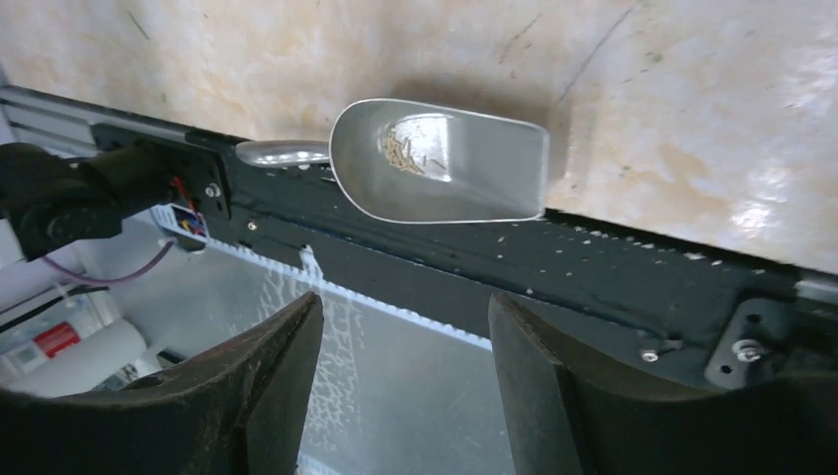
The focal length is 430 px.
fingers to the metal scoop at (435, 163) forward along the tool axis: 14.9 cm
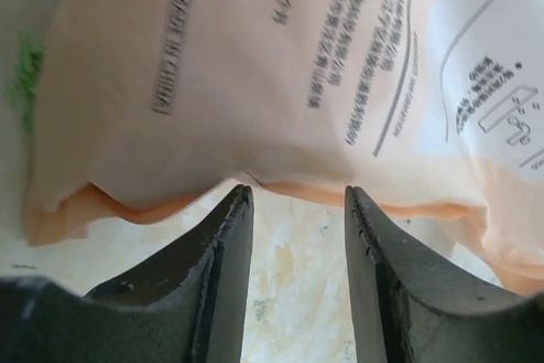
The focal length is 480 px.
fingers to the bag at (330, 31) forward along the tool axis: 1.9 cm
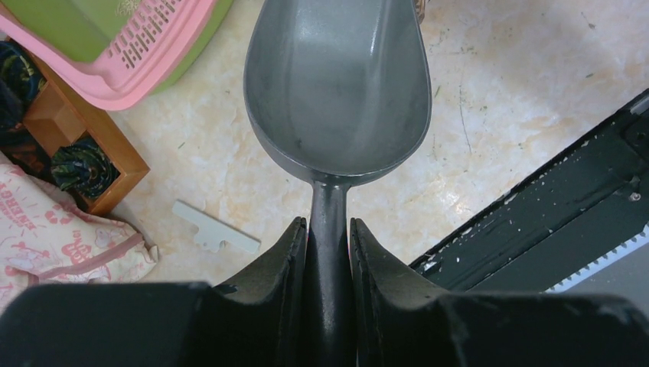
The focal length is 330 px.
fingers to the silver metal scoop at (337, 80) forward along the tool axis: 6.0 cm
